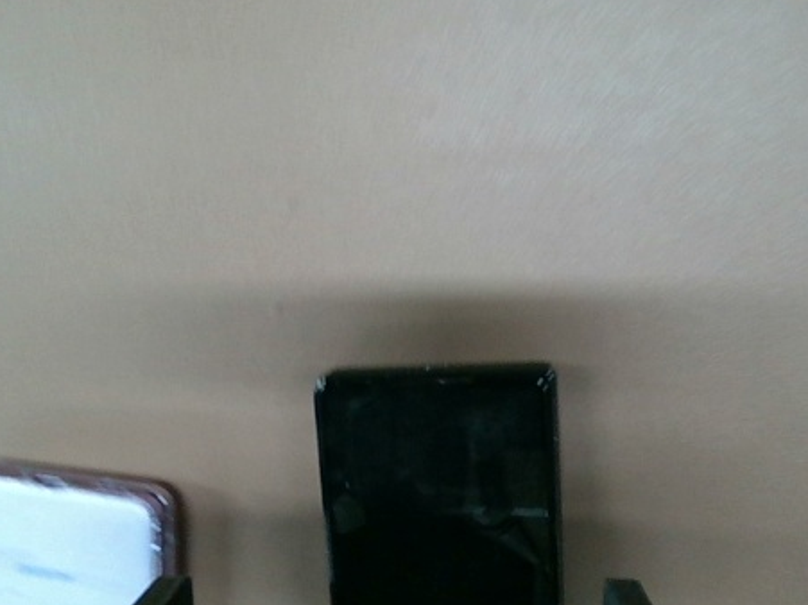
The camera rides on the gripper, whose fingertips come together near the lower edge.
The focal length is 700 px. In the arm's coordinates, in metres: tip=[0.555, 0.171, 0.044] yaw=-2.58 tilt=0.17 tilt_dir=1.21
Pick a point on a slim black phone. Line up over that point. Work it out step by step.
Slim black phone: at (438, 550)
Spot straight below the gripper: (419, 535)
Gap right in the image ≈ 0.005 m
Gap up in the image ≈ -0.004 m
Image right, in the arm's axes = (cos(yaw), sin(yaw)) = (cos(-2.58), sin(-2.58)) = (-0.846, -0.533)
Image up, in the arm's axes = (-sin(yaw), cos(yaw)) = (0.533, -0.846)
Move = gap right · image right + gap up · image up = 0.005 · (-0.846, -0.533) + (-0.004) · (0.533, -0.846) = (-0.006, 0.001) m
Goal = tip + move = (0.555, 0.171) + (-0.006, 0.001) = (0.549, 0.172) m
Length of the move = √((-0.006)² + 0.001²) = 0.006 m
Lined up before moving (within 0.02 m)? 0.006 < 0.02, so yes
